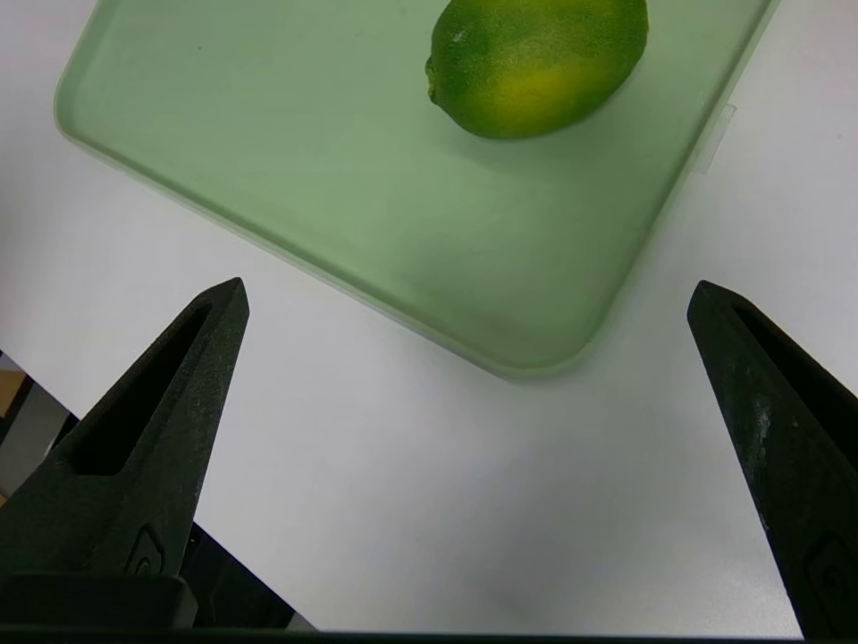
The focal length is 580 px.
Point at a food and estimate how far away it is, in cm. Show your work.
Position in the image: (532, 59)
Opposite edges: (426, 69), (632, 69)
Span in the image = 632 - 426 = 206 px
Actual span ≈ 7.9 cm
Distance = focal length · actual span / span in the image = 580 · 7.9 / 206 = 22.2 cm
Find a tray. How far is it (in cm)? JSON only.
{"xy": [250, 99], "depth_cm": 32.7}
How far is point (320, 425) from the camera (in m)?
0.28
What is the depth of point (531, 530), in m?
0.24
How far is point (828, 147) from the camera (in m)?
0.22
